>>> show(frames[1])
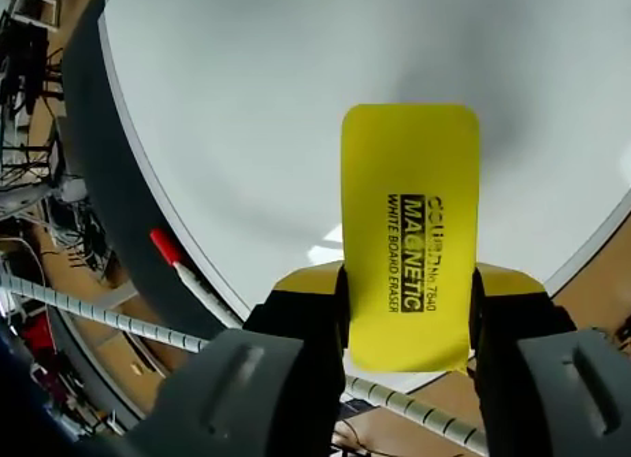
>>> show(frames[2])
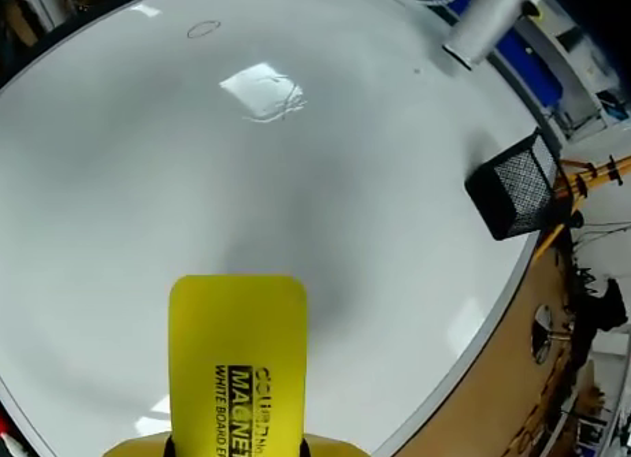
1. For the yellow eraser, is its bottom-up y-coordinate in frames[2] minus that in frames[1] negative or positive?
negative
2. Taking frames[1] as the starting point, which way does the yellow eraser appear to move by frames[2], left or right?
left
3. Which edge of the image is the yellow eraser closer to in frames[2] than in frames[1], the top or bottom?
bottom
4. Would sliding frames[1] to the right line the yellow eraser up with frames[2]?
no
